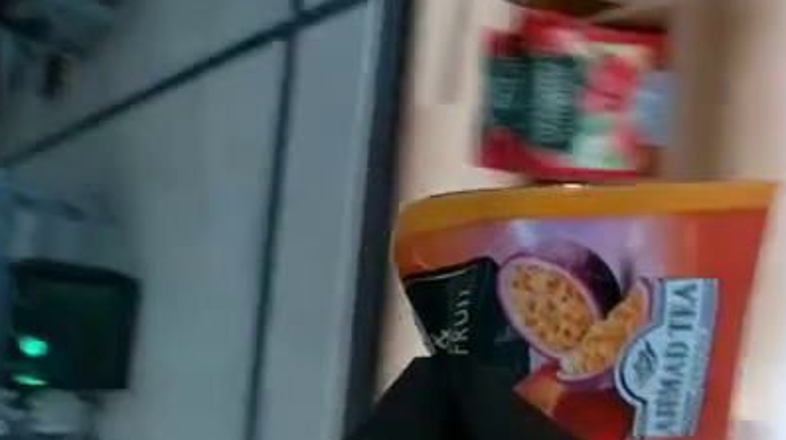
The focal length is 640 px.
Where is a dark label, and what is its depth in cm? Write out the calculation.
Pixel: (451, 293)
Opposite edges: (428, 340), (502, 313)
Apparent span = √((502 − 428)² + (340 − 313)²) = 79 px
Actual span ≈ 1.3 cm
Distance = focal length × actual span / apparent span = 640 × 1.3 / 79 = 10.5 cm
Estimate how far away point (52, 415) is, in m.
2.90
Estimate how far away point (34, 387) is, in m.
2.72
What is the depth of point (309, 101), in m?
2.15
